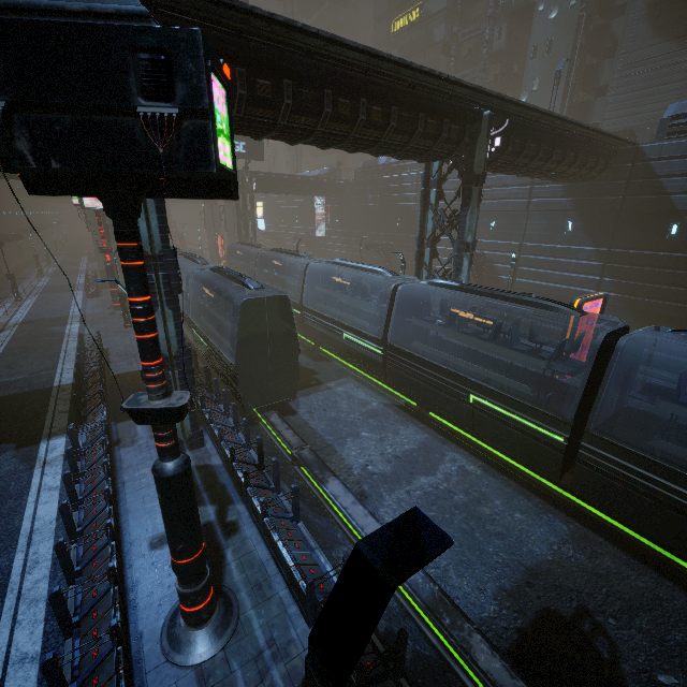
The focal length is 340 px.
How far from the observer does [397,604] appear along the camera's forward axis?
26.9 feet

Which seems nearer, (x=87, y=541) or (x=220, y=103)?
(x=220, y=103)

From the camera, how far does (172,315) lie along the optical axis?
1017 cm

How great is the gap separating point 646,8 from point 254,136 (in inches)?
1430

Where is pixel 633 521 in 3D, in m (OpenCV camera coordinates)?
(7.76, 4.75, 9.18)

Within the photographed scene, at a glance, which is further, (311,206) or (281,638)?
(311,206)

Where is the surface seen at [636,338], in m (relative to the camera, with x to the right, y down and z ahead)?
(7.93, -0.13, 9.31)

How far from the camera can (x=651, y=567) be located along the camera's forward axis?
30.4 feet

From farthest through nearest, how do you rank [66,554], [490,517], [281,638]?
[490,517]
[66,554]
[281,638]

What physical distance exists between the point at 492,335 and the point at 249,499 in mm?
9327

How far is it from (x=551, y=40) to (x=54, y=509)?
51.0 m

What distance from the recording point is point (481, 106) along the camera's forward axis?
546 inches

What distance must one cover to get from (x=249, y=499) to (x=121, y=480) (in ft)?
14.5

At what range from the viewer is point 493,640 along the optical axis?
7590 mm

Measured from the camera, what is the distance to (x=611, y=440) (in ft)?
29.7

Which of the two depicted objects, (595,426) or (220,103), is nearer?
(220,103)

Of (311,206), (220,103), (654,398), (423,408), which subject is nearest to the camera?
(220,103)

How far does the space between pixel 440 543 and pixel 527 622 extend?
8508 millimetres

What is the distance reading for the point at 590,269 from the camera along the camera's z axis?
23.7 meters

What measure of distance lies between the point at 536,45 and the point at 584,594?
155 ft

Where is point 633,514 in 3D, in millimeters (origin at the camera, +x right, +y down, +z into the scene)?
(7694, 4537, 9102)

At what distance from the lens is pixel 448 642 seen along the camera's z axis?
7.01 m

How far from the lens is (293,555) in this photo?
275 inches
